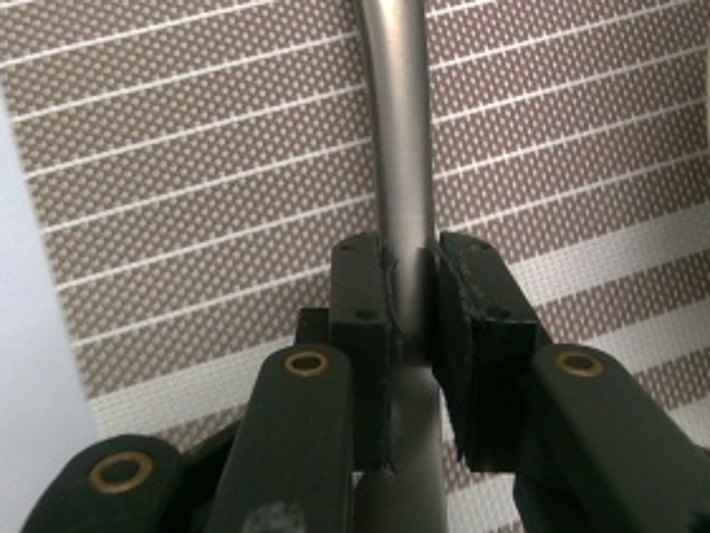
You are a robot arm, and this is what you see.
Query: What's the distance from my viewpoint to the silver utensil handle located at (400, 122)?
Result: 0.097 m.
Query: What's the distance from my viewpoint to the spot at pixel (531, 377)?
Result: 0.070 m.
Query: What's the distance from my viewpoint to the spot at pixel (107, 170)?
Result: 0.122 m.
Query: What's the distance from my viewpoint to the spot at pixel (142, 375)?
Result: 0.119 m.
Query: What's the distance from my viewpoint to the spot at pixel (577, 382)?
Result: 0.066 m.
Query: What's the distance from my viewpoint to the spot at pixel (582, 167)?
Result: 0.134 m.
